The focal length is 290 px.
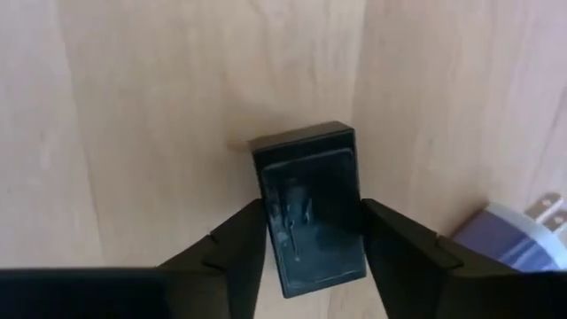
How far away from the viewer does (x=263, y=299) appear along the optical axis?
5.05 inches

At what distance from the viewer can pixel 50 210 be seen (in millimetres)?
100

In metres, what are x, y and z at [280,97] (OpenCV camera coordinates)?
(-0.001, -0.023, 0.101)

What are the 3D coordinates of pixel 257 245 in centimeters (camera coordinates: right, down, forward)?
(-0.8, 2.5, 8.5)

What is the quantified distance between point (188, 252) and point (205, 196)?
45mm

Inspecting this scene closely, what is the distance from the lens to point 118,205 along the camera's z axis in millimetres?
104

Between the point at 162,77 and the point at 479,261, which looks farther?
the point at 162,77

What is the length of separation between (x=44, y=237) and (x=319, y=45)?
12.0cm

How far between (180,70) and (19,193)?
7.0 centimetres

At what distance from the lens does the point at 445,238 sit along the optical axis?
72mm

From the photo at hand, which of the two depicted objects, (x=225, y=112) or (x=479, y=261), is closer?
(x=479, y=261)

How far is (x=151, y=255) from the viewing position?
112 mm

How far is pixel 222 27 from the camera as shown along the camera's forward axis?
91 mm

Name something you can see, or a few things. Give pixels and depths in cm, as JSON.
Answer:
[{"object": "wooden table", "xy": [134, 116], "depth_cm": 9.5}, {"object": "small black block", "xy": [310, 206], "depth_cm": 9.9}, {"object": "purple plug", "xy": [514, 232], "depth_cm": 11.1}]

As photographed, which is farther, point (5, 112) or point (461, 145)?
point (461, 145)

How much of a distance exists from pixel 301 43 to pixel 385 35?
31 millimetres

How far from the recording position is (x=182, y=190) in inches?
4.18

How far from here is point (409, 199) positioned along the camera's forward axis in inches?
4.90
